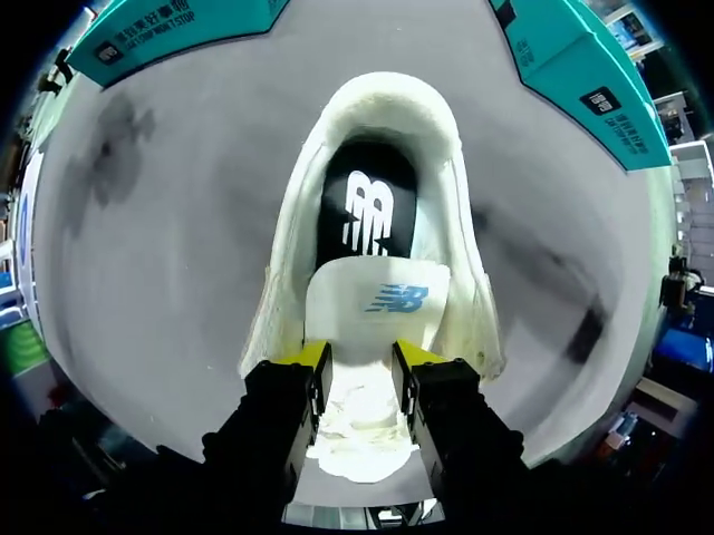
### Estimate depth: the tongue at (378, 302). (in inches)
4.2 inches.

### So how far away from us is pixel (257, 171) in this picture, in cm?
Its depth is about 17.1 centimetres.

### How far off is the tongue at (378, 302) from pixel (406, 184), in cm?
Approximately 7.2 centimetres.

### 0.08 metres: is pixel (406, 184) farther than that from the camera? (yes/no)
yes

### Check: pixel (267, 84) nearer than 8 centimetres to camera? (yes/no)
no

